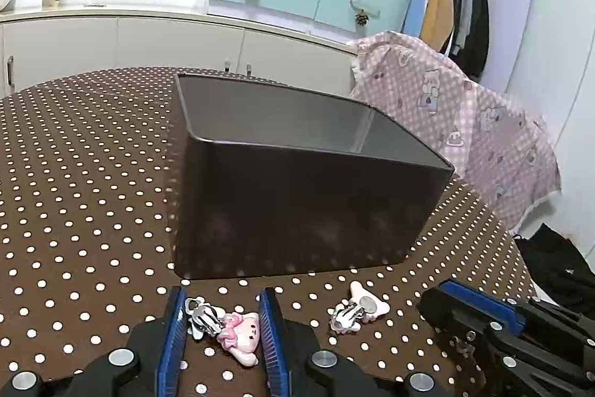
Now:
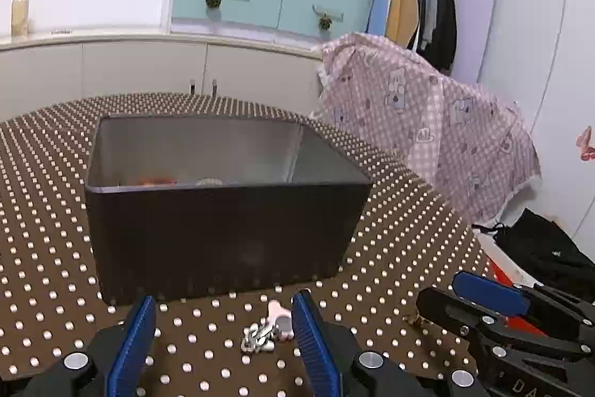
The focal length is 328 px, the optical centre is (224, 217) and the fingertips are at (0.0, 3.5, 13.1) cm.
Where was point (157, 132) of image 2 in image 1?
[236, 95]
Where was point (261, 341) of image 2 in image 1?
[350, 322]
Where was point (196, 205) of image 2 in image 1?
[290, 168]
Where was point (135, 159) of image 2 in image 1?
[216, 117]
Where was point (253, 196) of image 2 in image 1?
[339, 167]
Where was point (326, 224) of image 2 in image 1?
[401, 207]
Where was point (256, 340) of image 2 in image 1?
[345, 321]
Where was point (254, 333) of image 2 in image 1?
[341, 313]
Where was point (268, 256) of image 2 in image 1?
[344, 235]
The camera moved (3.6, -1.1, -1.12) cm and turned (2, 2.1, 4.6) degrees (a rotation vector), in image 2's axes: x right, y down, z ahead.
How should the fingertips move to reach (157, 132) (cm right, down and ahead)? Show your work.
Same point in image 1: (236, 95)
Lens distortion: small
Without the rotation = (236, 95) rotated by (-2, -2.1, -4.6) degrees = (215, 108)
Parallax in x = 215 - 157 = 58 px
Pixels from centre = 215 - 224 = -9 px
Depth = (focal length * move right - pixels from centre * move ahead) / parallax = (328 * 3.6 - (-9) * (-1.12)) / 58 = (1180.8 - 10.08) / 58 = 1170.72 / 58 = 20.2 cm
Right of the camera ~ -4.2 cm
Down from the camera ~ -5.4 cm
From the fingertips = (right, down, depth) - fingertips = (-4.2, -5.4, 20.2) - (0.0, 3.5, 13.1) = (-4.2, -8.9, 7.1) cm
Between the fingers? no
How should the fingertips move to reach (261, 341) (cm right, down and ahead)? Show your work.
Same point in image 1: (350, 322)
Lens distortion: too large to triangulate
Estimated depth ~ 14.1 cm
Right of the camera ~ 1.7 cm
Down from the camera ~ 5.6 cm
From the fingertips = (right, down, depth) - fingertips = (1.7, 5.6, 14.1) - (0.0, 3.5, 13.1) = (1.7, 2.1, 1.0) cm
Between the fingers? no
